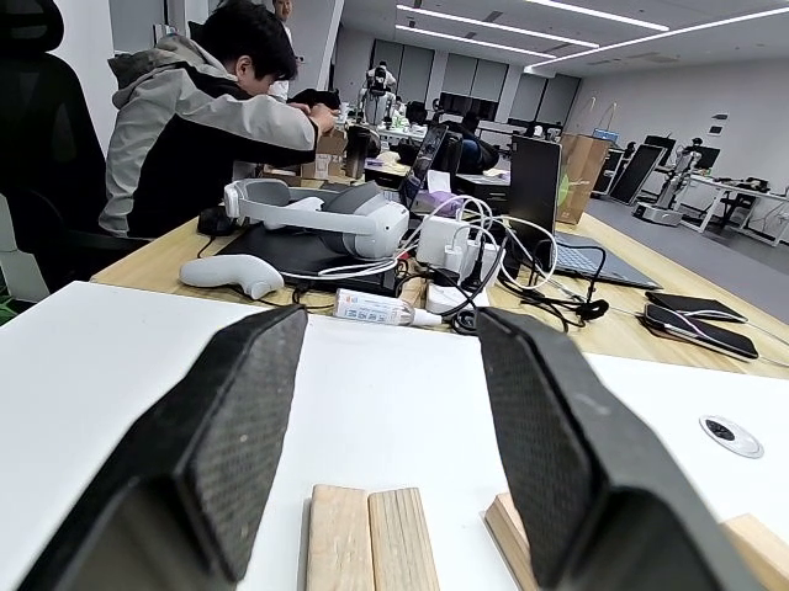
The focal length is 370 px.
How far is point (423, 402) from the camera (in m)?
0.358
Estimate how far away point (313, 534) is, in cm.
21.6
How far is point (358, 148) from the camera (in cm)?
126.1
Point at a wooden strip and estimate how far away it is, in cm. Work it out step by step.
Position in the image: (403, 565)
Opposite edges: (372, 545), (428, 539)
Size in the image = sqrt((428 - 372)**2 + (545 - 539)**2) = 56 px
Actual size ~ 3.4 cm
Distance = focal length * actual size / size in the image = 370 * 3.4 / 56 = 22.5 cm
